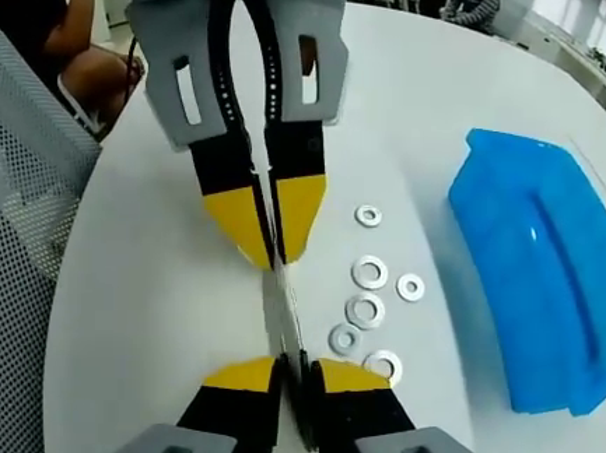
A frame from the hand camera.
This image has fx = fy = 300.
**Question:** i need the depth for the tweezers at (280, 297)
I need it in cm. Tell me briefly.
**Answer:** In this image, the depth of the tweezers at (280, 297) is roughly 13.9 cm.

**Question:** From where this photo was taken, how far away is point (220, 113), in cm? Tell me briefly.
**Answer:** From the lens, point (220, 113) is about 9.9 cm away.

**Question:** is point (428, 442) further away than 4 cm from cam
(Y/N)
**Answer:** Y

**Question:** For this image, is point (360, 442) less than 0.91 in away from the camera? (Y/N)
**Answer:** N

